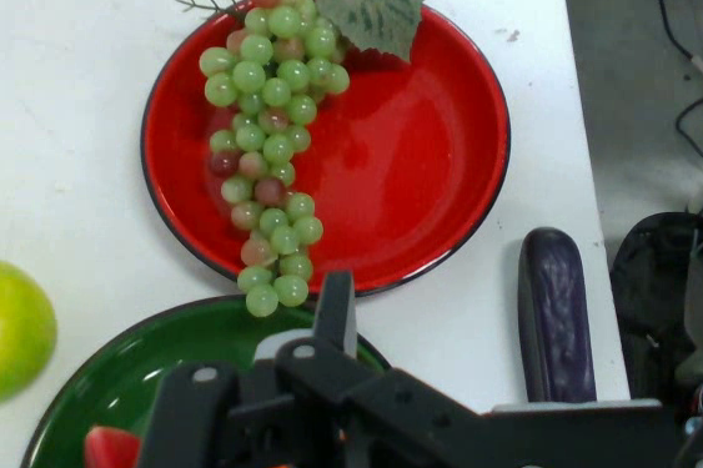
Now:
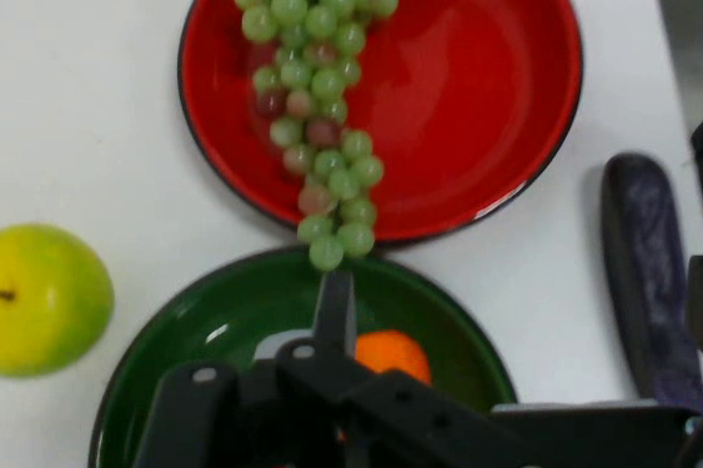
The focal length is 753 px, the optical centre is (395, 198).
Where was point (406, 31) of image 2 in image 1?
[355, 110]
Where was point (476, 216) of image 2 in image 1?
[403, 277]
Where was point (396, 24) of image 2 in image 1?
[347, 104]
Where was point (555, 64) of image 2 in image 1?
[484, 147]
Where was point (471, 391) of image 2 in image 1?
hidden
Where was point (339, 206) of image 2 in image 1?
[278, 260]
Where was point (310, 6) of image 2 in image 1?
[268, 78]
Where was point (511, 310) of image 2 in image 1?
[432, 367]
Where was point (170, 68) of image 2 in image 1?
[135, 127]
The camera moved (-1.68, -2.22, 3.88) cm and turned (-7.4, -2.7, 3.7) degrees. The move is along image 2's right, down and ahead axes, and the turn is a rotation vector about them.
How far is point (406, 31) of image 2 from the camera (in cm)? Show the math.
Same point in image 1: (355, 110)
Lens distortion: small
With the camera's turn undone = (355, 110) rotated by (7.4, 2.7, -3.7) degrees = (381, 11)
Shift in x = 381 − 406 = -25 px
Pixels from centre = 381 − 395 = -14 px
Depth = (focal length × move right − pixels from centre × move ahead) ÷ shift = (753 × (-1.68) − (-14) × 3.88) ÷ (-25) = (-1265.04 − (-54.32)) ÷ (-25) = -1210.72 ÷ (-25) = 48.4 cm
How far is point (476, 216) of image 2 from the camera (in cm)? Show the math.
Same point in image 1: (403, 277)
Lens distortion: small
With the camera's turn undone = (403, 277) rotated by (7.4, 2.7, -3.7) degrees = (440, 178)
Shift in y = 178 − 216 = -38 px
Pixels from centre = 178 − 198 = -20 px
Depth = (focal length × move down − pixels from centre × move ahead) ÷ shift = (753 × (-2.22) − (-20) × 3.88) ÷ (-38) = (-1671.66 − (-77.6)) ÷ (-38) = -1594.06 ÷ (-38) = 41.9 cm
